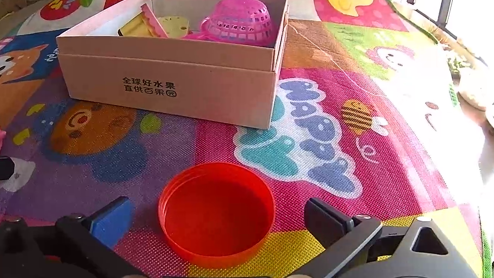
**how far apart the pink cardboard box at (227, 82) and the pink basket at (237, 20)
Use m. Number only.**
0.090

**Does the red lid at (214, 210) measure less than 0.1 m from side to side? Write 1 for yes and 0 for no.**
1

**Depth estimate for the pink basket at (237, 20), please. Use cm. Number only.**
25.5

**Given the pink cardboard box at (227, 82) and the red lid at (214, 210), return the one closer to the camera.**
red lid

